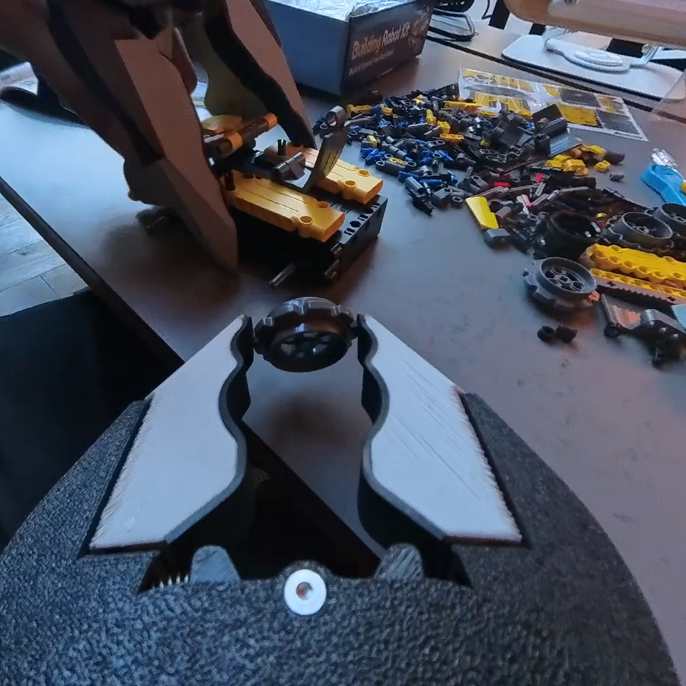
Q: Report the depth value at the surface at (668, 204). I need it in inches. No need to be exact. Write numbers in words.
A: Eleven inches.
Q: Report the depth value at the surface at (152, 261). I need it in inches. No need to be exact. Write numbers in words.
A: Eight inches.
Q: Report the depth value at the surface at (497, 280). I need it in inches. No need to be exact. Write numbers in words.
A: Nine inches.
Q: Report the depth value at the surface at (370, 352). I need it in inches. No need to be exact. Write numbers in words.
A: Five inches.
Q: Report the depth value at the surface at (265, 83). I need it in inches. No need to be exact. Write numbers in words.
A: Eight inches.
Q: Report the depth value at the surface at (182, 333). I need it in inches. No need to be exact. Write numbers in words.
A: Seven inches.
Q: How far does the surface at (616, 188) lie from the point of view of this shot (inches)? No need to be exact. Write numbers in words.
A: Thirteen inches.
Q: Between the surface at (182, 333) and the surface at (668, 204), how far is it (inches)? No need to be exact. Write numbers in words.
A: Thirteen inches.
